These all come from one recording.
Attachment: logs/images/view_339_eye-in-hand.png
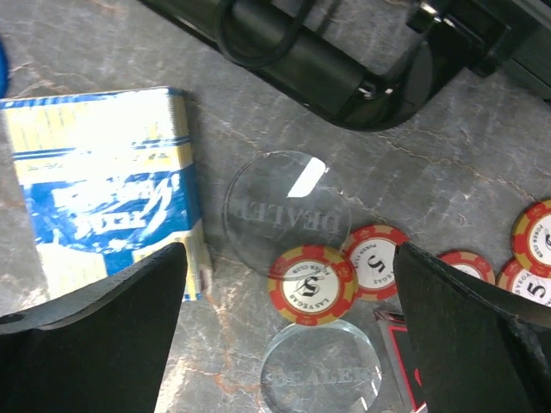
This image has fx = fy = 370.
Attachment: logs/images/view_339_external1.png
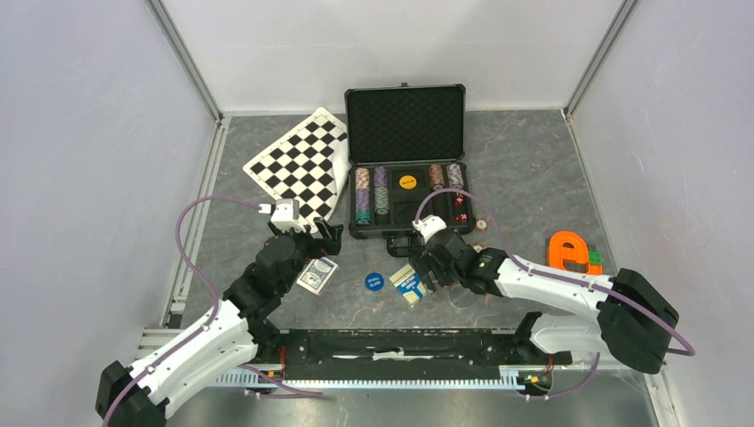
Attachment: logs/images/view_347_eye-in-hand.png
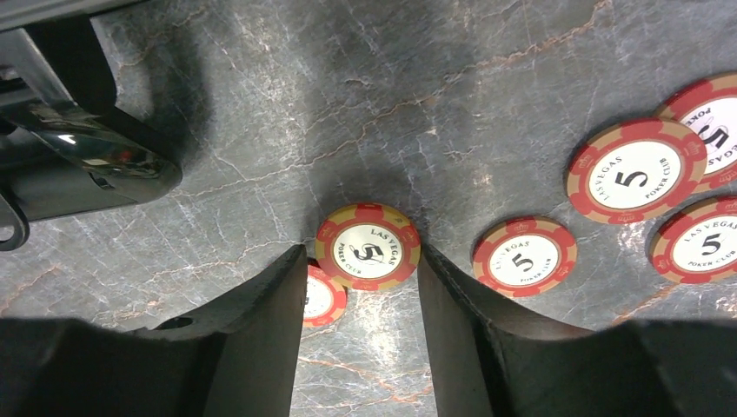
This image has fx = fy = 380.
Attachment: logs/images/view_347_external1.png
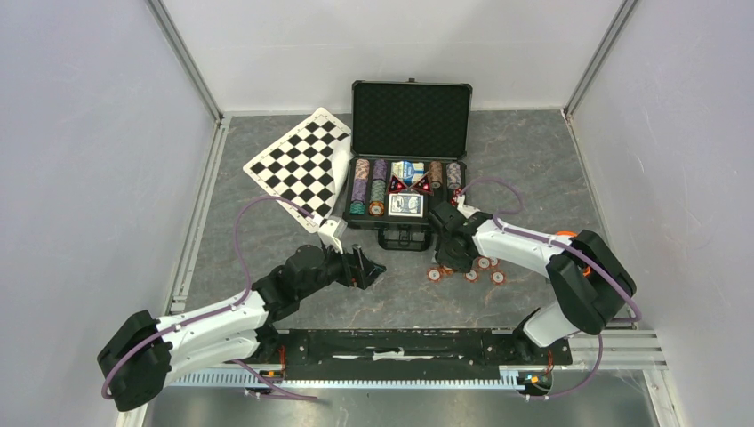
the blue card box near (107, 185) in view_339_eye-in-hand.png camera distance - 15 centimetres
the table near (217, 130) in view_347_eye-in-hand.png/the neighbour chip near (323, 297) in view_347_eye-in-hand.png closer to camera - The table
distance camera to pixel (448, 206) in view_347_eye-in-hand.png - 14 centimetres
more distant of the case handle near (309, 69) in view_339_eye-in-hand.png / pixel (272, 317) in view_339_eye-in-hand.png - Pixel (272, 317) in view_339_eye-in-hand.png
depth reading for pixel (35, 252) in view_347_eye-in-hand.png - 17 centimetres
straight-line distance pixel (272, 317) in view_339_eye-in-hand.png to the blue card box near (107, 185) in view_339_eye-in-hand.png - 10 centimetres
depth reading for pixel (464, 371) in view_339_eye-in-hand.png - 9 centimetres
